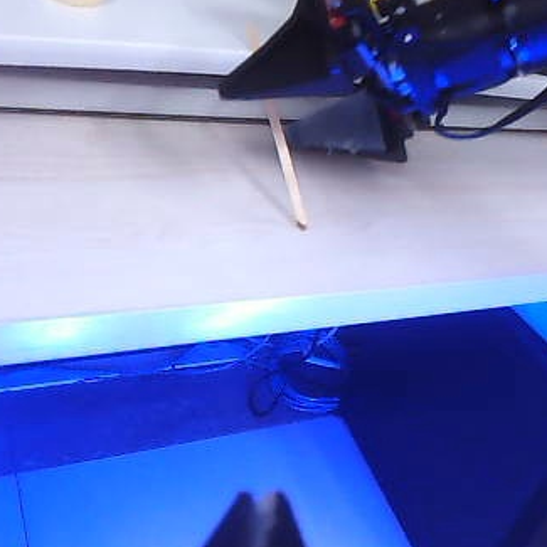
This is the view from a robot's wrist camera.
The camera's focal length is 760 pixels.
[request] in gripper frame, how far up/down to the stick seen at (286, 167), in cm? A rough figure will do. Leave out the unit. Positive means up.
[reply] -13
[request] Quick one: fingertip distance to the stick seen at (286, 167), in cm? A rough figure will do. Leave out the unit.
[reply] 38
